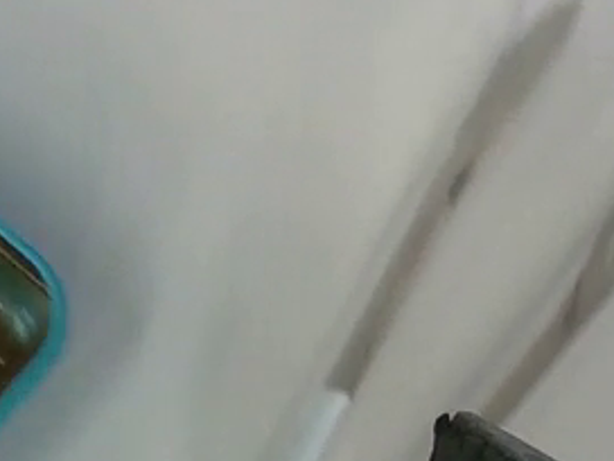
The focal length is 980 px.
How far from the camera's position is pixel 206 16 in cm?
32.5

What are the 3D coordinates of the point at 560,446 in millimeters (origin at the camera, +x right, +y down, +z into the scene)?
(83, 72, 333)

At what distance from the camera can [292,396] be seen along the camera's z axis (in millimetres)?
309

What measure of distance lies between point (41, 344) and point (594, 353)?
0.196 meters

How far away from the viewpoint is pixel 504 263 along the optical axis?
0.340 m

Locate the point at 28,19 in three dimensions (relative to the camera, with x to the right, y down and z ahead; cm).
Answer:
(-8.9, -6.7, 30.8)

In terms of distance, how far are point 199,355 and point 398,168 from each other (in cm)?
9.2

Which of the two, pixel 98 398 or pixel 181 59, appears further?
pixel 181 59

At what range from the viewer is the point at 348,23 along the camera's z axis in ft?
1.115

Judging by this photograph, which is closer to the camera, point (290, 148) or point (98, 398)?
point (98, 398)

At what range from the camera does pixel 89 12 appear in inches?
12.36

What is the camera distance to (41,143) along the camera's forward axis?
30.1 cm

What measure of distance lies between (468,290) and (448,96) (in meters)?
0.066

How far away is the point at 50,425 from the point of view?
0.285 meters

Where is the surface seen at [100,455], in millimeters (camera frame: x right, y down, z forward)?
(-63, 69, 288)

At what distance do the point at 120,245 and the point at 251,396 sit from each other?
2.48 inches

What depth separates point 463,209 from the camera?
339mm

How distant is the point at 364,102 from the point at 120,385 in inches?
4.89

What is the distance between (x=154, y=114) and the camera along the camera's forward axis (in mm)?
314

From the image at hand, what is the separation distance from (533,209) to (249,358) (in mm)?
112
